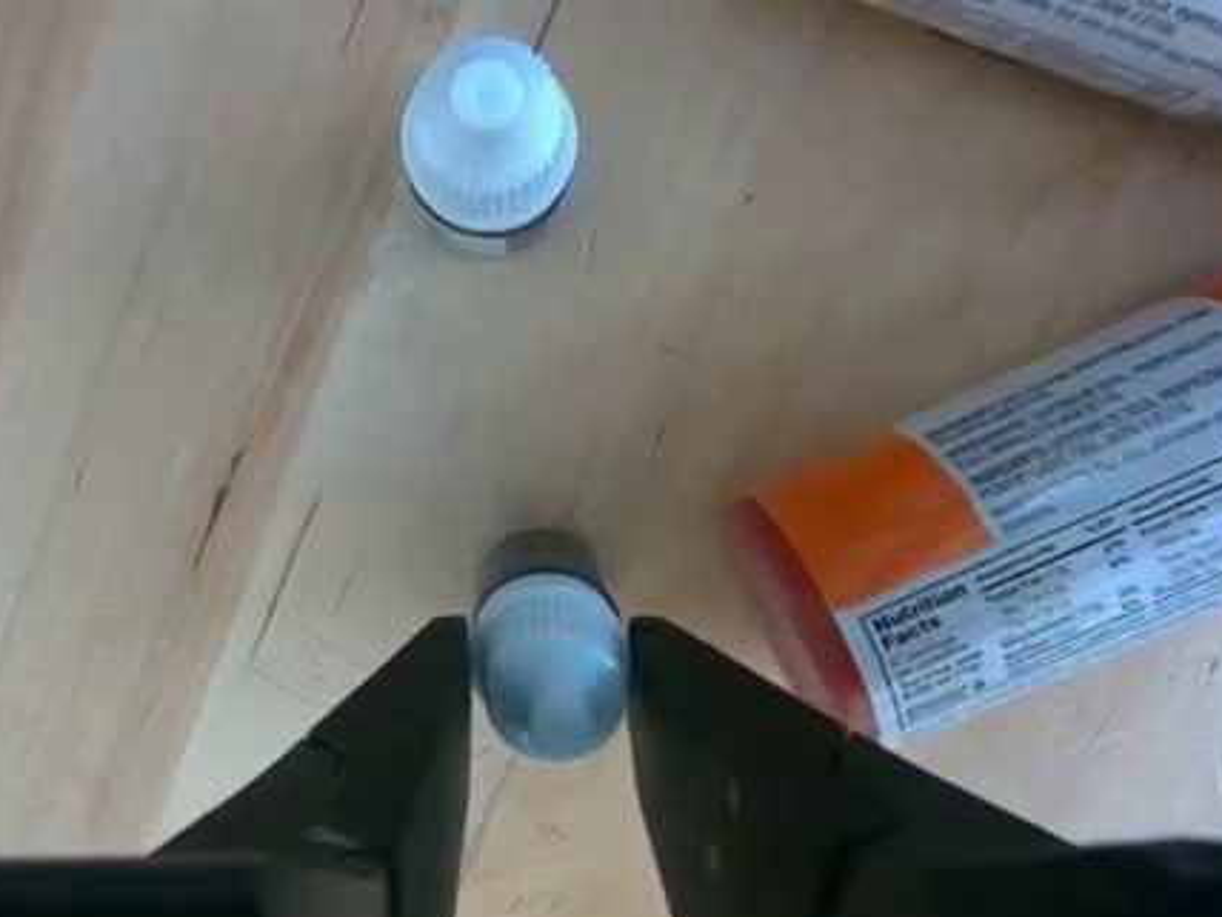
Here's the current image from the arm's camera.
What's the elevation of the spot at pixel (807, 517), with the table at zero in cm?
2.6 centimeters
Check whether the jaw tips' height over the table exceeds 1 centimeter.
Yep
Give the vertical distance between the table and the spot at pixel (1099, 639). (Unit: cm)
3.3 centimeters
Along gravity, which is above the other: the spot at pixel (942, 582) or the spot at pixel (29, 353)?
The spot at pixel (942, 582)
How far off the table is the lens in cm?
12.8 centimeters
